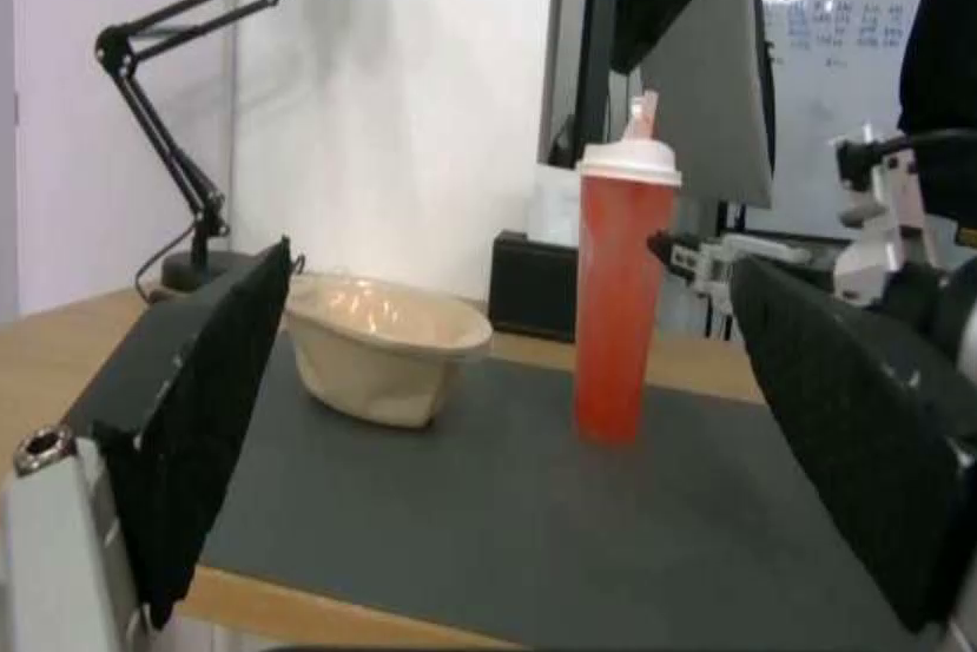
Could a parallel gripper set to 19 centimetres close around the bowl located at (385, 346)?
Yes.
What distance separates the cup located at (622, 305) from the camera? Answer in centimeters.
46.6
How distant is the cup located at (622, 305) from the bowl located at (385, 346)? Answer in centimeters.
19.4
